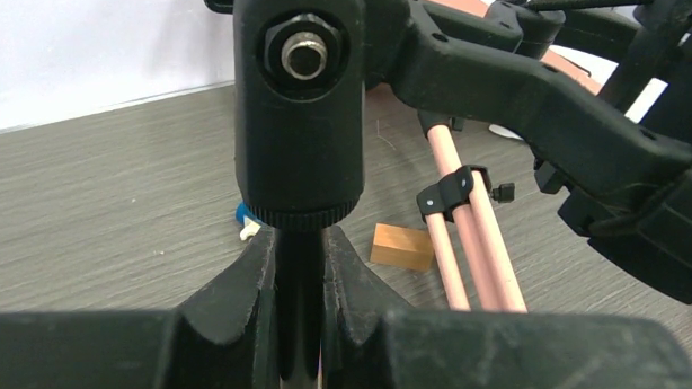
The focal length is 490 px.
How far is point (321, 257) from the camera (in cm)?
10.7
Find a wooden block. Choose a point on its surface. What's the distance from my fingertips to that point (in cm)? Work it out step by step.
Where the fingertips would meet: pixel (299, 234), depth ≈ 14.9 cm
Wooden block: pixel (401, 248), depth ≈ 40.0 cm
Ahead = object depth - fingertip depth = 40.0 - 14.9 = 25.1 cm
Right of the fingertips ≈ 8.0 cm
Down from the fingertips ≈ 4.2 cm
Distance = √(ahead² + right² + down²) = √(25.1² + 8.0² + 4.2²) = 26.7 cm
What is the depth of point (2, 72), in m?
0.52
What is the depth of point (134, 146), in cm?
51.7
